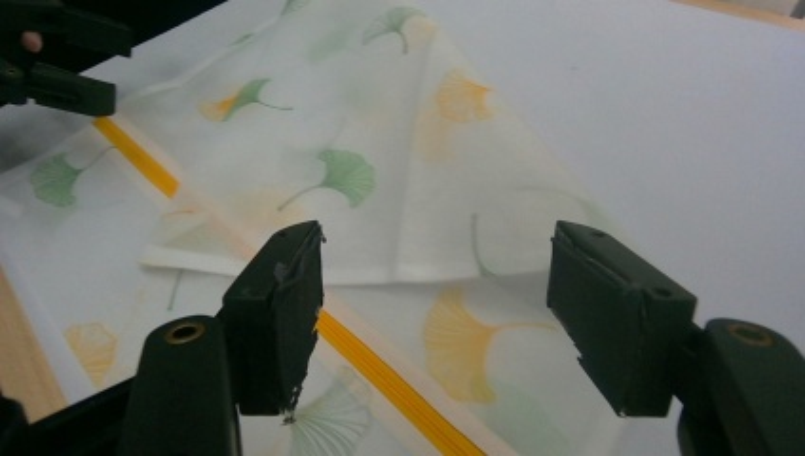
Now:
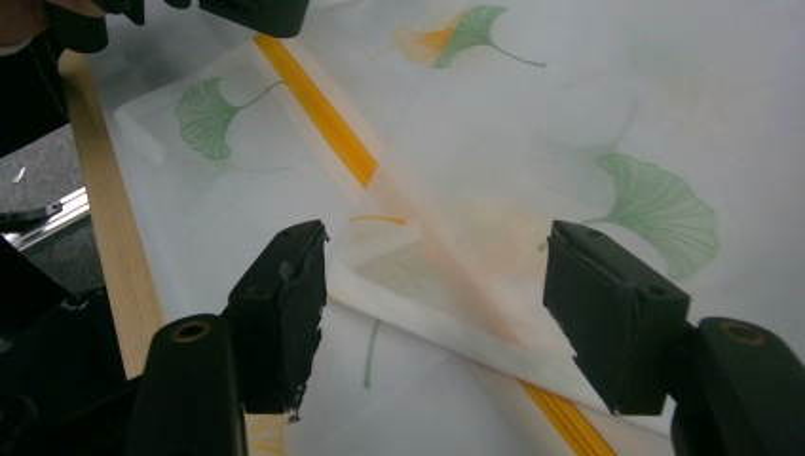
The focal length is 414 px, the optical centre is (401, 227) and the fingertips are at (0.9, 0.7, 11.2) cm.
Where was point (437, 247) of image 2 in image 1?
[217, 222]
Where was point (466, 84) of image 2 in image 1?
[241, 128]
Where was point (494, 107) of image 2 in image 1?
[258, 137]
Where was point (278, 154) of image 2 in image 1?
[111, 193]
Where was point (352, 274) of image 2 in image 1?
[161, 247]
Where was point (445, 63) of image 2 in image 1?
[229, 117]
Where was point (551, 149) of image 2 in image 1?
[293, 154]
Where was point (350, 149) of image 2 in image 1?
[162, 178]
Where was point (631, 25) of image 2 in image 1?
[344, 79]
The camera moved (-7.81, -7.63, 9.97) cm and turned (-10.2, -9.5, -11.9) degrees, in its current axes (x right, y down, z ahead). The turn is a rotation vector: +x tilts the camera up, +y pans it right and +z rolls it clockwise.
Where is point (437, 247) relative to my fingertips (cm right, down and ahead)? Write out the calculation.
In image 1: (217, 222)
Lens distortion: small
Corrected for the turn = (217, 222) rotated by (10.2, 9.5, 11.9) degrees = (303, 120)
Disparity in x = 303 − 437 = -134 px
Pixels from centre = 303 − 401 = -98 px
Depth = (focal length × move right − pixels from centre × move ahead) ÷ disparity = (414 × (-7.81) − (-98) × 9.97) ÷ (-134) = (-3233.34 − (-977.06)) ÷ (-134) = -2256.28 ÷ (-134) = 16.8 cm
Right of the camera = (x − centre x) × depth ÷ focal length = (437 − 401) × 16.8 ÷ 414 = 1.5 cm
Down from the camera = (y − centre y) × depth ÷ focal length = (247 − 227) × 16.8 ÷ 414 = 0.8 cm
From the fingertips = (right, down, depth) − fingertips = (1.5, 0.8, 16.8) − (0.9, 0.7, 11.2) = (0.6, 0.1, 5.6) cm
Between the fingers? no
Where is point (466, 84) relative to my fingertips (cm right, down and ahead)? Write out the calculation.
In image 1: (241, 128)
Lens distortion: small
Corrected for the turn = (241, 128) rotated by (10.2, 9.5, 11.9) degrees = (339, 27)
Disparity in x = 339 − 466 = -127 px
Pixels from centre = 339 − 401 = -62 px
Depth = (focal length × move right − pixels from centre × move ahead) ÷ disparity = (414 × (-7.81) − (-62) × 9.97) ÷ (-127) = (-3233.34 − (-618.14)) ÷ (-127) = -2615.2 ÷ (-127) = 20.6 cm
Right of the camera = (x − centre x) × depth ÷ focal length = (466 − 401) × 20.6 ÷ 414 = 3.2 cm
Down from the camera = (y − centre y) × depth ÷ focal length = (84 − 227) × 20.6 ÷ 414 = -7.1 cm
From the fingertips = (right, down, depth) − fingertips = (3.2, -7.1, 20.6) − (0.9, 0.7, 11.2) = (2.3, -7.8, 9.4) cm
Between the fingers? no
